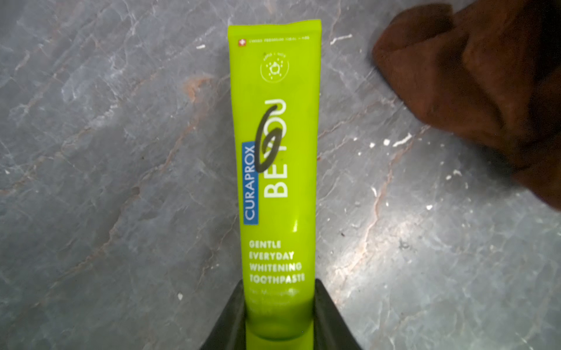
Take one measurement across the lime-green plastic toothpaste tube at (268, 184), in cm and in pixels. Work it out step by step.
Actual span ≈ 3.3 cm
Edges: (237, 184), (315, 184)
Span in the image = 315 − 237 = 78 px
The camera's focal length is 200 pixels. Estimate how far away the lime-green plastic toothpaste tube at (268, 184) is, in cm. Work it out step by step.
Distance from the camera = focal length × actual span / span in the image = 200 × 3.3 / 78 = 8.5 cm
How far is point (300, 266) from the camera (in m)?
0.08
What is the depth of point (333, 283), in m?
0.12
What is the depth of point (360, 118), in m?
0.12
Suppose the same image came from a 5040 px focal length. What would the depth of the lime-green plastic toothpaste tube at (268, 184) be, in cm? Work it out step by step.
Distance from the camera = focal length × actual span / span in the image = 5040 × 3.3 / 78 = 213.2 cm
